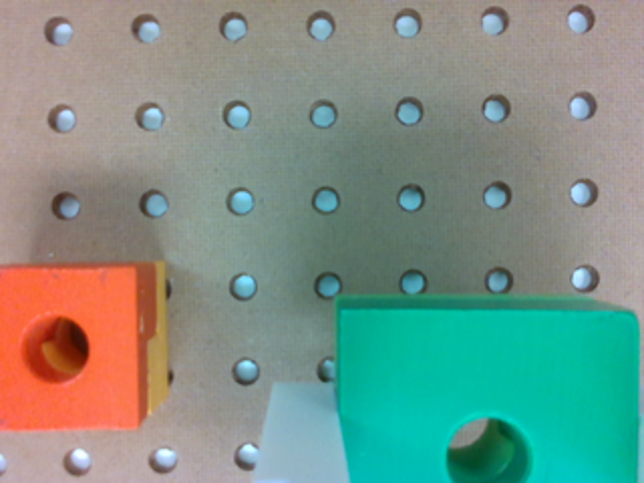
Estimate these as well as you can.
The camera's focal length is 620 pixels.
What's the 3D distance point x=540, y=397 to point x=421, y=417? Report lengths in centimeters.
2.5 cm

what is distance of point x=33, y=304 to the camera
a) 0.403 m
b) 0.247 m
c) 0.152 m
c

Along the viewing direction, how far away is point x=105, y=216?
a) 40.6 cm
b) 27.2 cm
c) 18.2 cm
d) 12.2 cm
c

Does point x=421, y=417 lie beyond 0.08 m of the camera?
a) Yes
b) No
a

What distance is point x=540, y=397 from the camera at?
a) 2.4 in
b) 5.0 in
b

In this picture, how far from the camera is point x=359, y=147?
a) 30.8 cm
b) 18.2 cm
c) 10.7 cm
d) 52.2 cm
b

